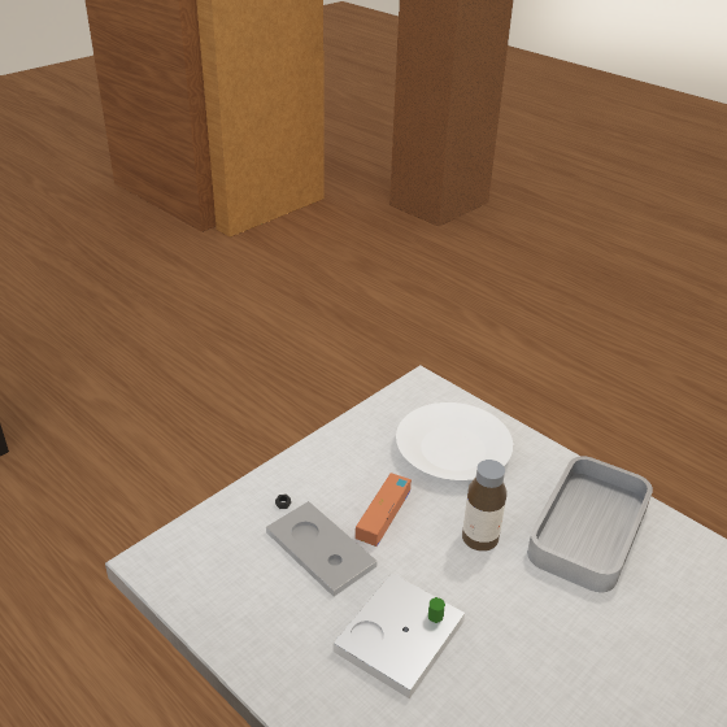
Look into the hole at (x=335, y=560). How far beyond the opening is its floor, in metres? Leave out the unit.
0.006

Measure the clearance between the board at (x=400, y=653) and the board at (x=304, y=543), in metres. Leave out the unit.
0.025

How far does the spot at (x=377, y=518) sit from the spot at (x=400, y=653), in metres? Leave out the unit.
0.172

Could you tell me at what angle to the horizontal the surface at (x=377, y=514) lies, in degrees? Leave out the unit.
0

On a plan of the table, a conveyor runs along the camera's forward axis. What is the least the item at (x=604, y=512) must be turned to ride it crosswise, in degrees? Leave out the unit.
60

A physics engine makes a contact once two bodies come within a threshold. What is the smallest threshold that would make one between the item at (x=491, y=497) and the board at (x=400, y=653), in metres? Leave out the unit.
0.091

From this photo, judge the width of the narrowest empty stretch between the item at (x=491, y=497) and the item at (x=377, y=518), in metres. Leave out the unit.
0.078

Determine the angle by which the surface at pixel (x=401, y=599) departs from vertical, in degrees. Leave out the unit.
90

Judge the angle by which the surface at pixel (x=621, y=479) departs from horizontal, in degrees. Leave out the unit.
87

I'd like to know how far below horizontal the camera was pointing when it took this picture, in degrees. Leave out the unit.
36

